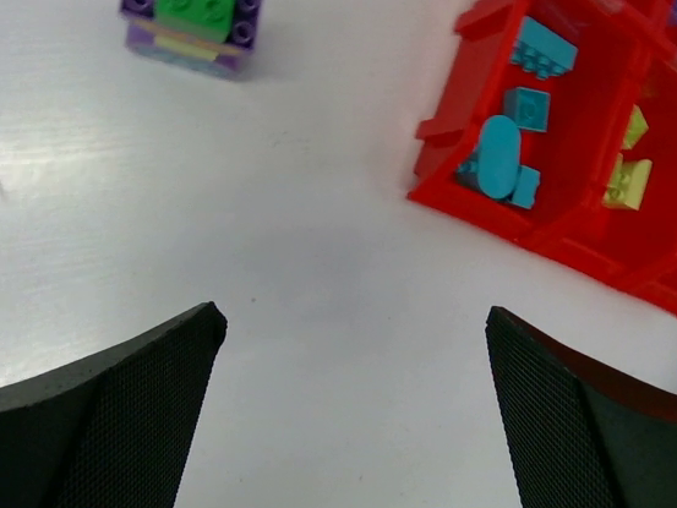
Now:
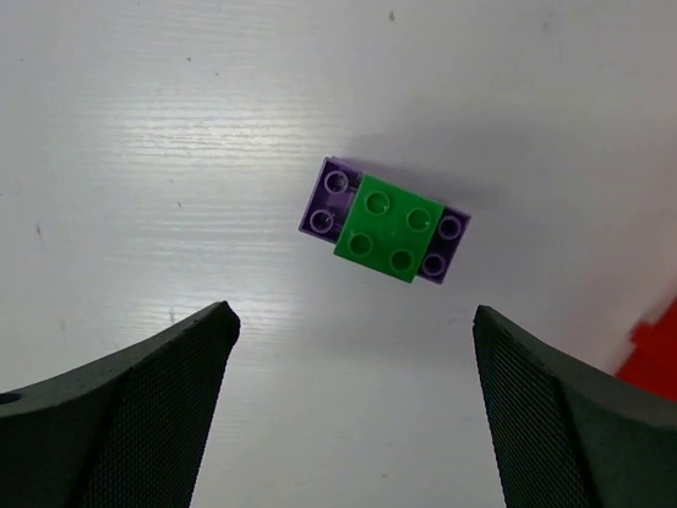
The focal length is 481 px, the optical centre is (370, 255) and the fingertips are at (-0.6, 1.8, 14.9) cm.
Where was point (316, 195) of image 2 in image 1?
out of view
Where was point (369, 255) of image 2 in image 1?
[185, 5]
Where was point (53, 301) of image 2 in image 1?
out of view
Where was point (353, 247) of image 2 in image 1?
out of view
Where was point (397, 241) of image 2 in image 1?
out of view
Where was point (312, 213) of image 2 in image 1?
out of view
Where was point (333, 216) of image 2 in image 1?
out of view
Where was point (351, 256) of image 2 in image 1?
[171, 8]
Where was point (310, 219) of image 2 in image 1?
out of view
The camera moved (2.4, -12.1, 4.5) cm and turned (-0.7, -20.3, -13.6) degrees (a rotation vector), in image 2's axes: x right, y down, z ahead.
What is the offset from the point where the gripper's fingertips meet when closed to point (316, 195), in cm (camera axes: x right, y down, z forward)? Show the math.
In image 1: out of view, so can't triangulate
Estimated depth ~ 19.4 cm
Right of the camera = (x - centre x) * depth / focal length = (316 - 370) * 19.4 / 481 = -2.2 cm
Down from the camera = (y - centre y) * depth / focal length = (195 - 255) * 19.4 / 481 = -2.4 cm
Offset = (right, down, depth) - fingertips = (-2.2, -2.4, 19.4) - (-0.6, 1.8, 14.9) = (-1.6, -4.2, 4.5) cm
If I closed now, would that point be between the fingertips? no
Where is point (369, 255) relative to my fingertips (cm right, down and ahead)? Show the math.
In image 1: (185, 5)
Lens distortion: small
Corrected for the turn = (185, 5) rotated by (0.7, 20.3, 13.6) degrees = (422, -6)
Disparity in y = -6 - 255 = -261 px
Pixels from centre = -6 - 255 = -261 px
Depth = (focal length * move down - pixels from centre * move ahead) / disparity = (481 * (-12.1) - (-261) * 4.5) / (-261) = (-5820.1 - (-1174.5)) / (-261) = -4645.6 / (-261) = 17.8 cm
Right of the camera = (x - centre x) * depth / focal length = (369 - 370) * 17.8 / 481 = 0.0 cm
Down from the camera = (y - centre y) * depth / focal length = (255 - 255) * 17.8 / 481 = 0.0 cm
Offset = (right, down, depth) - fingertips = (0.0, 0.0, 17.8) - (-0.6, 1.8, 14.9) = (0.6, -1.8, 2.9) cm
If I closed now, would that point be between the fingertips? no
